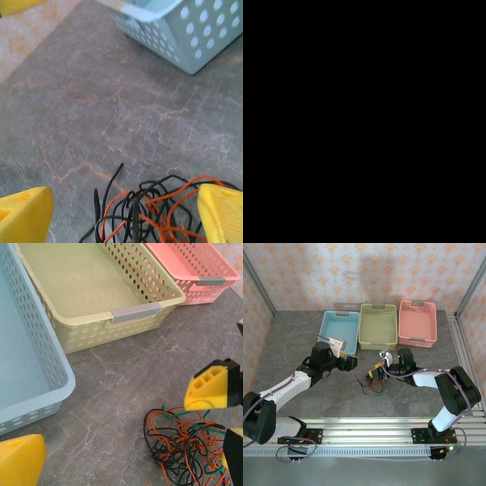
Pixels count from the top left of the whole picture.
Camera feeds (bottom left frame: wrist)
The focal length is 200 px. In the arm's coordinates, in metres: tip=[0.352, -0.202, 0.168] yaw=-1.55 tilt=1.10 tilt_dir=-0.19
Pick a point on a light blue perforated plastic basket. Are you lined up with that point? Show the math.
Light blue perforated plastic basket: pixel (2, 344)
Spot straight below the gripper: (81, 474)
Offset right in the image ≈ -0.122 m
Offset up in the image ≈ 0.141 m
Image right, in the arm's axes = (cos(yaw), sin(yaw)) = (cos(-1.55), sin(-1.55)) = (0.021, -1.000)
Image up, in the arm's axes = (-sin(yaw), cos(yaw)) = (1.000, 0.021)
Move = offset right × image right + offset up × image up = -0.122 × (0.021, -1.000) + 0.141 × (1.000, 0.021) = (0.138, 0.125) m
New position = tip + move = (0.352, -0.202) + (0.138, 0.125) = (0.490, -0.077) m
Distance to move = √(0.138² + 0.125²) = 0.186 m
Lined up (within 0.02 m)? 0.186 ≥ 0.02, so no
